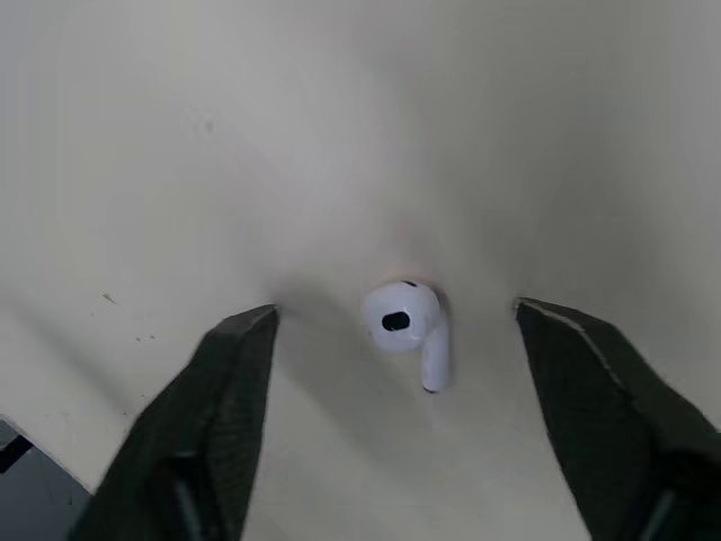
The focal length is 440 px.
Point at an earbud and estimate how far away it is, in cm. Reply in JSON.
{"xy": [403, 316], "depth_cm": 10.0}
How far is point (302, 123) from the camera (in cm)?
8.9
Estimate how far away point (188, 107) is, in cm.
8.9
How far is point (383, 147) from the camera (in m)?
0.09
